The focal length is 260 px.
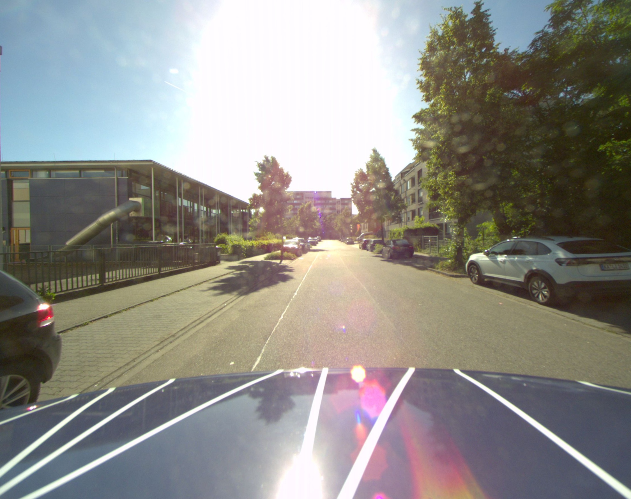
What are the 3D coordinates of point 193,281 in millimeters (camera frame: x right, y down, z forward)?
(-4583, 1205, 9909)

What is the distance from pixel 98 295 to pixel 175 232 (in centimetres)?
1995

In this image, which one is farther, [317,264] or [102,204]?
[102,204]

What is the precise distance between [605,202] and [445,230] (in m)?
24.7

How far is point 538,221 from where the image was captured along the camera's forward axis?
10634mm

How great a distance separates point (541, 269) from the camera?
18.1 feet

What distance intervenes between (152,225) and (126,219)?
303 centimetres

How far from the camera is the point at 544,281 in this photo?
5.46 metres

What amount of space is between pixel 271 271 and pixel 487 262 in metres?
9.59

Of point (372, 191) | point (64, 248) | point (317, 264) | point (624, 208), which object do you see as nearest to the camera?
point (624, 208)

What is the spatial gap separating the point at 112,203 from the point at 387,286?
66.7ft

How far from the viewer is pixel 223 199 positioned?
34.1 metres

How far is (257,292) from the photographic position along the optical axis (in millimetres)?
8226

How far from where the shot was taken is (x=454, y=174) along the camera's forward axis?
9255 millimetres

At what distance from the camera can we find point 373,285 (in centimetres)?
901

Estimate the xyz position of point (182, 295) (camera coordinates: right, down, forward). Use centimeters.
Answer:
(-394, 135, 784)

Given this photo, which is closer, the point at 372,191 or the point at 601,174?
the point at 601,174

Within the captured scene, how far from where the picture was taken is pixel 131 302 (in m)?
6.88

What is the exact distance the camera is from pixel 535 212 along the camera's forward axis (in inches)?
443

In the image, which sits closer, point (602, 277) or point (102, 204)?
point (602, 277)

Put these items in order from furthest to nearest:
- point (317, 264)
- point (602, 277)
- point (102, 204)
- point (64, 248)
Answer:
point (102, 204), point (64, 248), point (317, 264), point (602, 277)

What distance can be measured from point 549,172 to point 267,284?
1237 cm

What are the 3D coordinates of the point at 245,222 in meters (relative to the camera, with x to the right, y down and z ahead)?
(-11.23, -4.44, 41.59)
